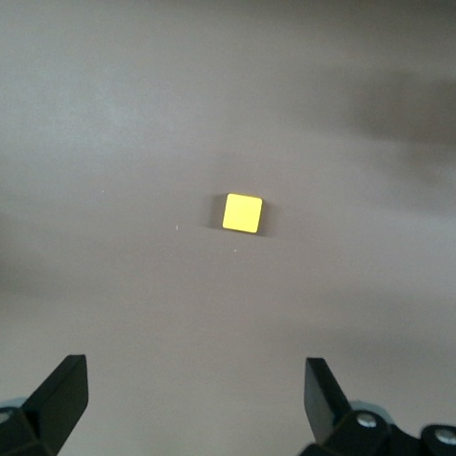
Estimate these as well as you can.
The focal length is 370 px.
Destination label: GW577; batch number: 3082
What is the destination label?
GW577

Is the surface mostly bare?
Yes, mostly bare.

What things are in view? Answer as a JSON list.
["yellow block", "gripper fingers", "grey surface"]

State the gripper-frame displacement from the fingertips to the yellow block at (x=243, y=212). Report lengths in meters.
Looks like 0.042 meters right, 0.044 meters up and 0.380 meters forward.

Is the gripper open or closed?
The gripper is open.

